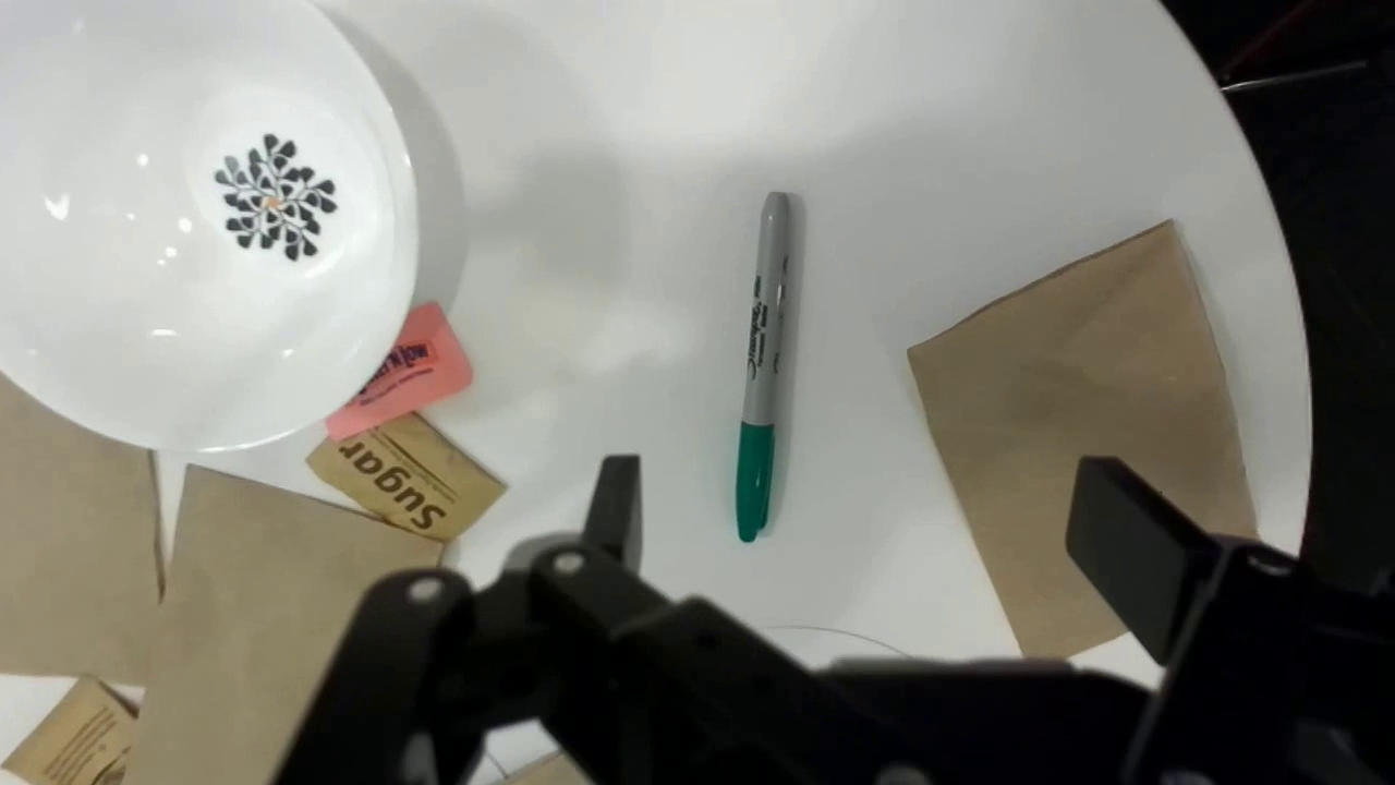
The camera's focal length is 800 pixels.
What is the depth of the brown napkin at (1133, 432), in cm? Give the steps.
Actual size ≈ 10.8 cm
Endpoints: (961, 503), (1227, 394)
Size in the image = √((1227 − 961)² + (503 − 394)²) = 287 px
Depth = focal length × actual size ÷ size in the image = 800 × 10.8 ÷ 287 = 30.1 cm
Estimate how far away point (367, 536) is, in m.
0.327
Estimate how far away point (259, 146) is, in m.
0.284
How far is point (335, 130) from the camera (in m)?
0.282
